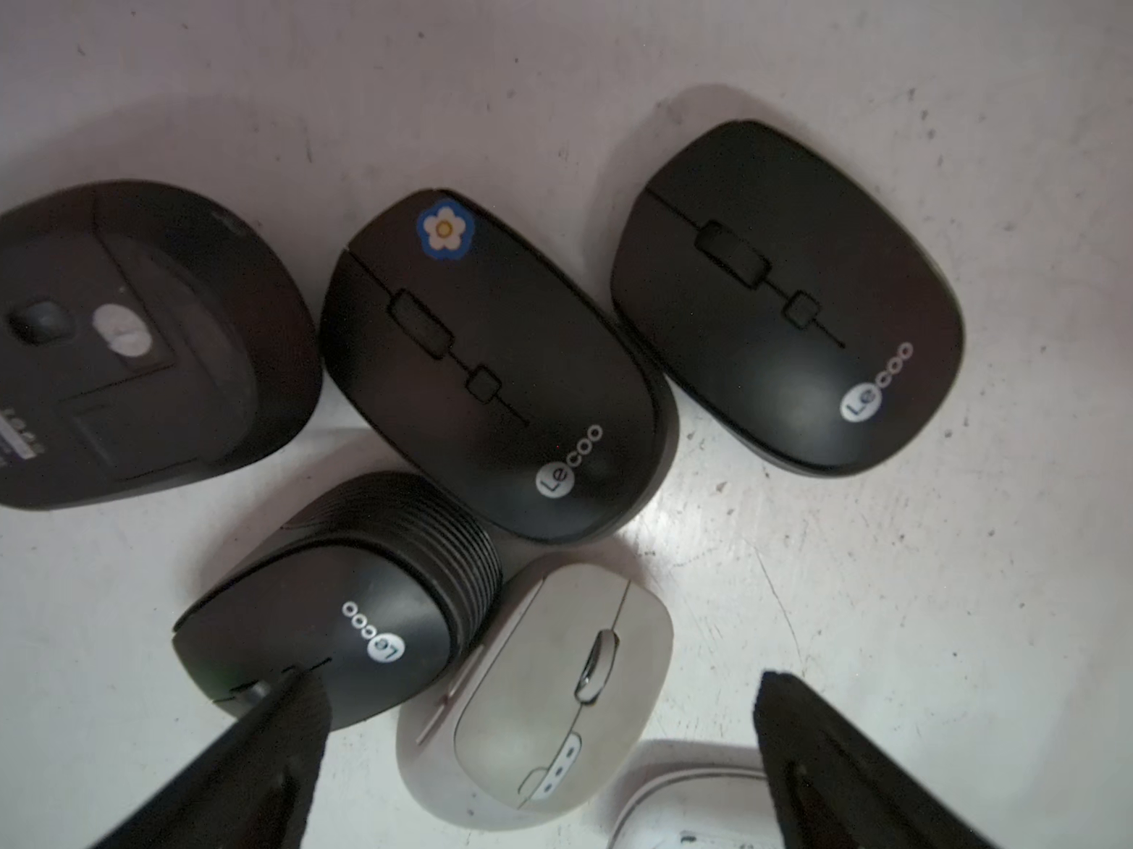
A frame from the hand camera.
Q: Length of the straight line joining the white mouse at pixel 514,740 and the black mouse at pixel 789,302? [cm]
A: 12.7
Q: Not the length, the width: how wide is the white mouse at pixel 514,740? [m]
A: 0.055
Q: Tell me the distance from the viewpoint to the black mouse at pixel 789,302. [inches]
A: 4.4
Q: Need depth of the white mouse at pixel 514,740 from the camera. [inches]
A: 5.3
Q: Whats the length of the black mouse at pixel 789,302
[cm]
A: 8.7
